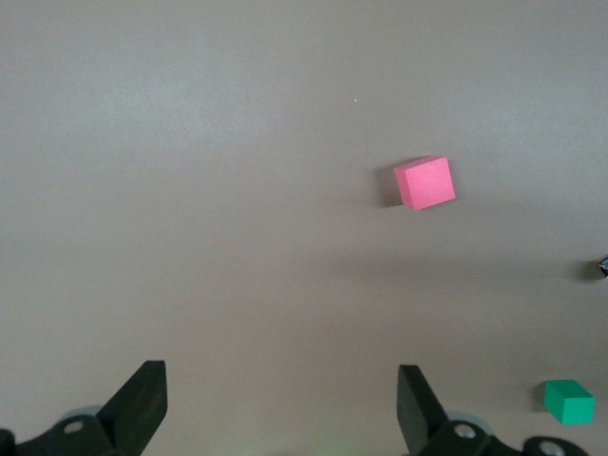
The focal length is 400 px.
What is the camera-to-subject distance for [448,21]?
55.5 cm

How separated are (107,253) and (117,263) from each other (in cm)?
2.2

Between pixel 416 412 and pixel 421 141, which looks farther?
pixel 421 141

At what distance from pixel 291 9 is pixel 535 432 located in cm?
80.9

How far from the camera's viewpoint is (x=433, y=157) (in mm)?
550

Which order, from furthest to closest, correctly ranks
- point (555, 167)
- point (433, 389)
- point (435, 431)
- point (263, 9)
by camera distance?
point (433, 389) > point (555, 167) > point (263, 9) > point (435, 431)

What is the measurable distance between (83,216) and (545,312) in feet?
2.48

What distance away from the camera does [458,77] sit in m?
0.57

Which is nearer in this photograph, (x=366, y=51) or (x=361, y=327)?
(x=366, y=51)

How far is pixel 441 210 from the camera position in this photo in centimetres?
60.7

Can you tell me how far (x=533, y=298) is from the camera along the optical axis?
2.092ft

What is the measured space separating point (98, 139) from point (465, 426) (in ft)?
2.02

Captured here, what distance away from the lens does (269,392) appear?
665 millimetres

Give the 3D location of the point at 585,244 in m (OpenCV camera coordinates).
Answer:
(0.450, 0.026, 0.621)

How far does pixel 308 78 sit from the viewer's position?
567mm

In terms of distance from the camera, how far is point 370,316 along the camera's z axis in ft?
2.10

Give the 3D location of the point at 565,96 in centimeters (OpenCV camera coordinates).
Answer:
(38.5, -19.3, 57.6)

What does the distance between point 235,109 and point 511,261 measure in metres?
0.49

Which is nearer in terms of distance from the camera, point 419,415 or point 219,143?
point 419,415

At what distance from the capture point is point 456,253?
62.1 cm

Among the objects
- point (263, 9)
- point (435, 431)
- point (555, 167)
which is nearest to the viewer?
point (435, 431)

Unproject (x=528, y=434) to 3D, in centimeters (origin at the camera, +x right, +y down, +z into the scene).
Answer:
(40.2, 37.1, 68.8)

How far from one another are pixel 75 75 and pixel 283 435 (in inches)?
25.96
